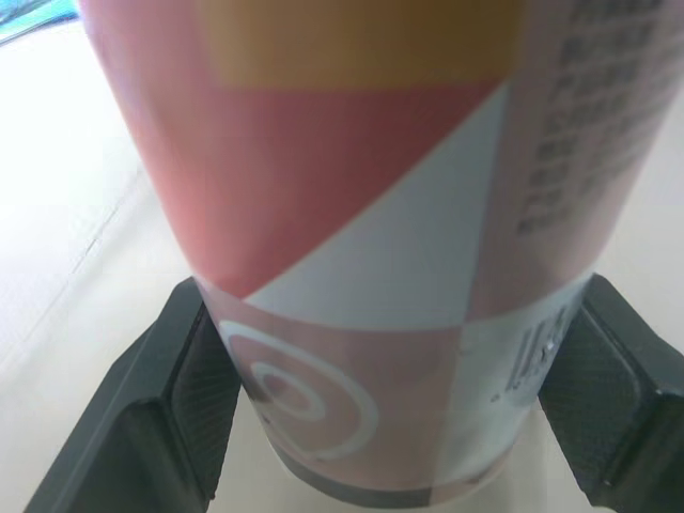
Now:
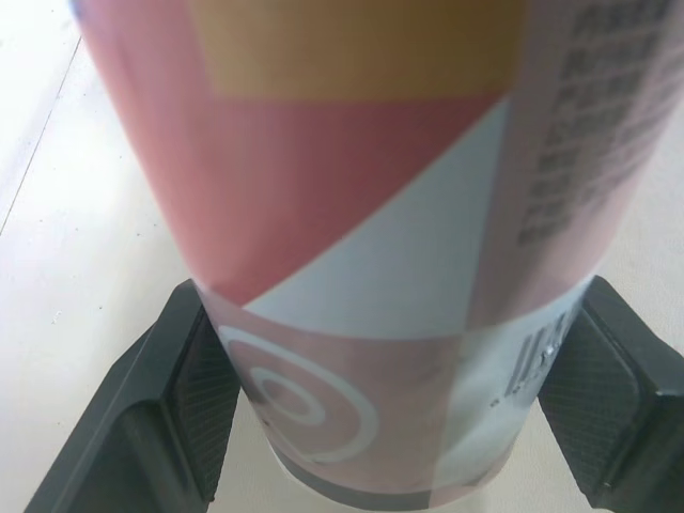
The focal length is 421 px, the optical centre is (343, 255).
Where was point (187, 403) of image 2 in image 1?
on the gripper
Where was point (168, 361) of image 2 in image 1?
on the gripper
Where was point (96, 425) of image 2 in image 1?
on the gripper
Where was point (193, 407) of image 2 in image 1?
on the gripper
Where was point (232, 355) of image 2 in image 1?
on the gripper
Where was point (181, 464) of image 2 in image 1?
on the gripper
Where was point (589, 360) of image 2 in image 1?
on the gripper
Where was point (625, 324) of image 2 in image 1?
on the gripper
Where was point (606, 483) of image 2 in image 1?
on the gripper
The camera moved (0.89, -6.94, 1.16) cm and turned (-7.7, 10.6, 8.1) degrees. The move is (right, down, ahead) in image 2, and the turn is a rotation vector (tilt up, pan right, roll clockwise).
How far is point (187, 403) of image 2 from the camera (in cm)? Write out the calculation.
In image 1: it moves with the camera, so can't triangulate
Estimated depth ≈ 6.0 cm
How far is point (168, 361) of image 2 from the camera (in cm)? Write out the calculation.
In image 1: it moves with the camera, so can't triangulate
Estimated depth ≈ 5.9 cm
